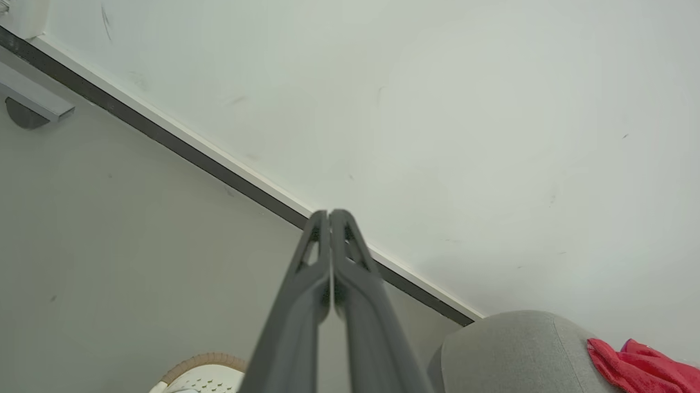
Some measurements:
> How far away does point (676, 203) sit from the point where this was shot? Tell me briefly.
In this image, the depth of point (676, 203) is roughly 71.4 cm.
> Judging from the image, how far is point (449, 130) from point (676, 203)? Tell me briefly.
Measured point to point, point (449, 130) and point (676, 203) are 50.7 cm apart.
> Is point (449, 130) in front of point (221, 350), as seen from the camera?
no
> Depth check: is point (418, 233) in front of point (404, 134) from the camera's point of view?
no
> How far away from the viewer does point (558, 254) sit? Tell me briefly.
From the lens, point (558, 254) is about 81.9 cm away.
